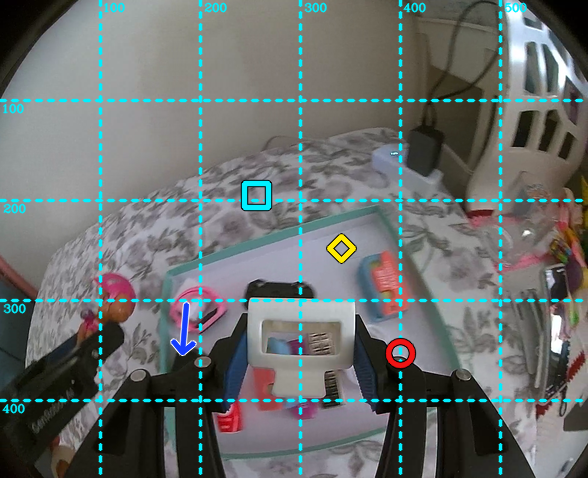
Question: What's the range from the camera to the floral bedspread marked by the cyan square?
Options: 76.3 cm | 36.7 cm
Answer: 36.7 cm

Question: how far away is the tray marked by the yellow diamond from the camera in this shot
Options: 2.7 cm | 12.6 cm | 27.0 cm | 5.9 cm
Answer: 27.0 cm

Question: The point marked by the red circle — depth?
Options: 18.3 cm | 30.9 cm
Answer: 18.3 cm

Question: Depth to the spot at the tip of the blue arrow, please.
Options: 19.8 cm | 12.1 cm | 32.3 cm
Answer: 19.8 cm

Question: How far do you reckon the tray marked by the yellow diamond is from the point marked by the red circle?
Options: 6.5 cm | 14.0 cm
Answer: 14.0 cm

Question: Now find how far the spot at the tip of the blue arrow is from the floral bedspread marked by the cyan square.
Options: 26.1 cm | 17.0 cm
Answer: 26.1 cm

